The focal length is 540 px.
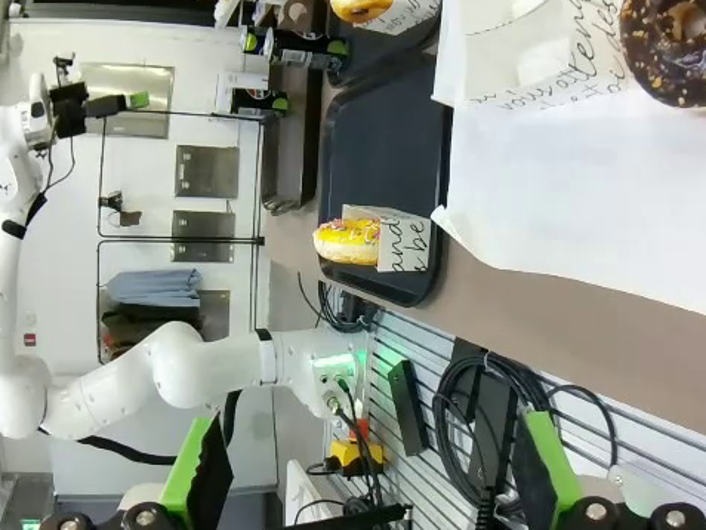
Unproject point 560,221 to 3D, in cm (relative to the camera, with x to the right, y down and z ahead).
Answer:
(13.9, -3.0, 34.0)

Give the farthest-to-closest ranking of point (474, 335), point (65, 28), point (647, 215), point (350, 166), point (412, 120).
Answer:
point (65, 28) → point (350, 166) → point (412, 120) → point (474, 335) → point (647, 215)

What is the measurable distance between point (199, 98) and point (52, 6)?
1.40 m

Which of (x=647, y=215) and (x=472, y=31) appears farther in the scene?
(x=472, y=31)

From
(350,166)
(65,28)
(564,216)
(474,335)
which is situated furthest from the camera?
(65,28)

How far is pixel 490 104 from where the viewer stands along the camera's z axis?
0.38 m

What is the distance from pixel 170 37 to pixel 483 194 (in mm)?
3905

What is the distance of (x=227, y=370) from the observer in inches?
38.44

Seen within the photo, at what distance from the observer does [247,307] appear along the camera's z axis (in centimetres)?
450.7

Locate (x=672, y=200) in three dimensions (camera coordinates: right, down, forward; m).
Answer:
(0.180, -0.037, 0.264)

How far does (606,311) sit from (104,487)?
4202 mm

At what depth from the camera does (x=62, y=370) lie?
3751 millimetres

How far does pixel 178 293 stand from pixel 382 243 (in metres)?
3.99

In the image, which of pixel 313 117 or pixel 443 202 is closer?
pixel 443 202

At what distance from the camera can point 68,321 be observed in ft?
12.23

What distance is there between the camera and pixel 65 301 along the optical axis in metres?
3.70

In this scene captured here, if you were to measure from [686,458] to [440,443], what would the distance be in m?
0.41

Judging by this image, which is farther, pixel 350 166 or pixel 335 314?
pixel 335 314

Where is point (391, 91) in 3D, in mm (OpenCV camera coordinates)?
(45, -207, 614)

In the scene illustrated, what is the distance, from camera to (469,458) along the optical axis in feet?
2.29

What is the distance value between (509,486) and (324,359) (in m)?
0.51

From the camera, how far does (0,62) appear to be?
308.3 centimetres

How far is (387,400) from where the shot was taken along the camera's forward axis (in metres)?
0.94
